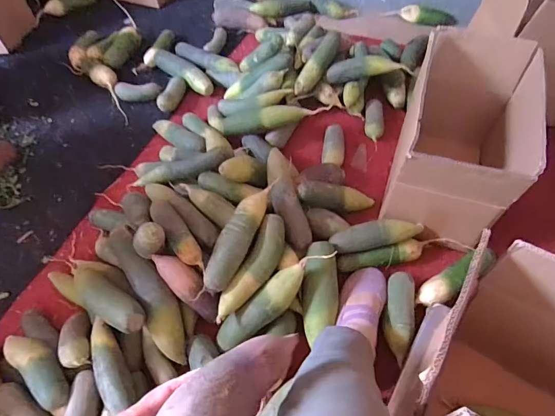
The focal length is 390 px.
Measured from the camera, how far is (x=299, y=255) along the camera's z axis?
75.6 centimetres

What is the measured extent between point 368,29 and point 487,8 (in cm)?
52.5

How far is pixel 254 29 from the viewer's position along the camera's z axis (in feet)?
4.295

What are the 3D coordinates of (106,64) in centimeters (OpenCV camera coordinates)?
(-52.8, -44.4, 119.5)

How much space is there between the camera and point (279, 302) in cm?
69.4

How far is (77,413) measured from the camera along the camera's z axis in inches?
24.08

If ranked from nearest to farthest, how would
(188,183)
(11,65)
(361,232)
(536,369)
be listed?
(536,369) < (361,232) < (188,183) < (11,65)

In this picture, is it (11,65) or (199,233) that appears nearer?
(199,233)

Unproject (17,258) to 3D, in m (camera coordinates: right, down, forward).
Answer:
(-0.610, 0.119, 0.907)

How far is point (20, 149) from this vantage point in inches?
40.93

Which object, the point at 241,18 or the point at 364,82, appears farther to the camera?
the point at 241,18

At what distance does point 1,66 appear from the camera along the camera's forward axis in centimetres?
126.9

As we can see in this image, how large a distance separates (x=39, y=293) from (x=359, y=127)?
84.6 centimetres

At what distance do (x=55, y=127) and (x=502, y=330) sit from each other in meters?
1.181

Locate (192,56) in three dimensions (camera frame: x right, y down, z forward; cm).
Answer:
(-26.5, -47.5, 121.6)

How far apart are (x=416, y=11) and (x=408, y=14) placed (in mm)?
26

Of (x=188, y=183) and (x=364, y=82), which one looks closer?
(x=188, y=183)

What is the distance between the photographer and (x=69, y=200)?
985 mm

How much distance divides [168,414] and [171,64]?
111.5 centimetres

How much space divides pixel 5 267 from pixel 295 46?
0.926 metres

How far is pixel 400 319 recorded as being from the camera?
715 millimetres

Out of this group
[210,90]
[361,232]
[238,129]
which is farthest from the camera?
[210,90]

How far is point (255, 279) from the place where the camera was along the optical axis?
0.699m
